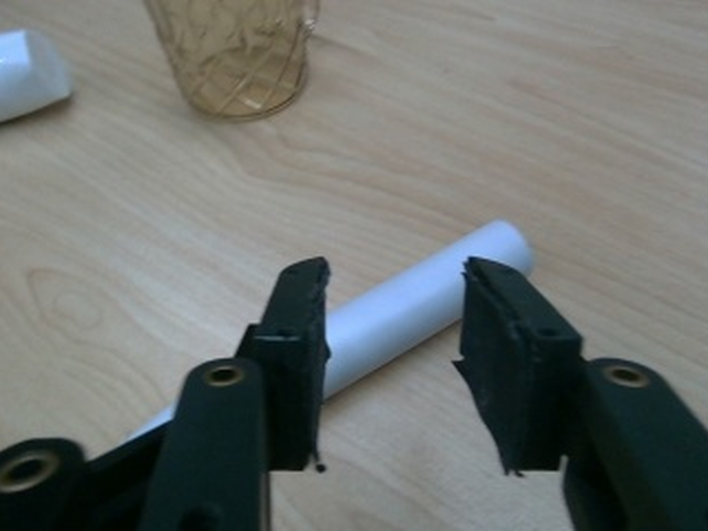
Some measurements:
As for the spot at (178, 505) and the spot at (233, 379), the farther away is the spot at (233, 379).
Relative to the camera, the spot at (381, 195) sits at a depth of 220 mm.
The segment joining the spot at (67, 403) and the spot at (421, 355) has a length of 127 mm.
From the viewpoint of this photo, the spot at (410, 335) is 168 mm away.
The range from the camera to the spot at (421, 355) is 175 mm.
